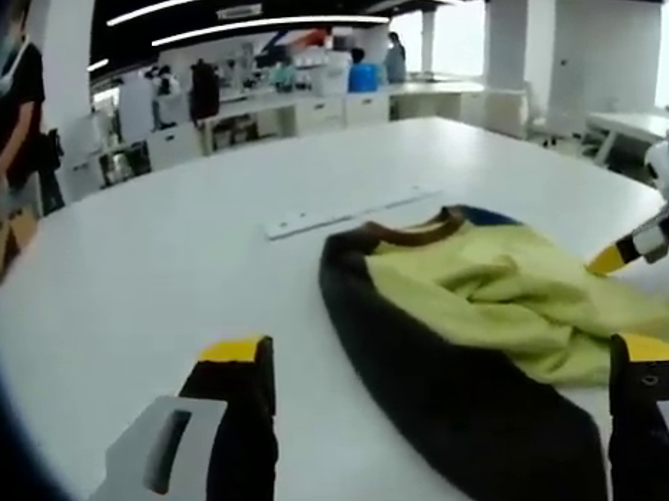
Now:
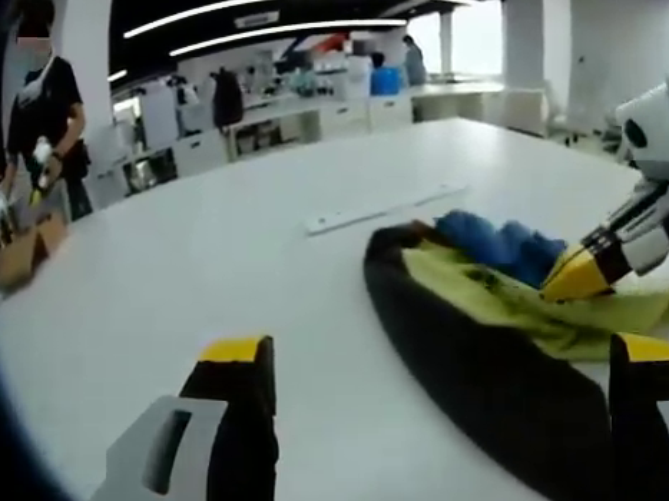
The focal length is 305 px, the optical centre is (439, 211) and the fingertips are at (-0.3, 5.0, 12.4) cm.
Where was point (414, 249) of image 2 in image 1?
[377, 257]
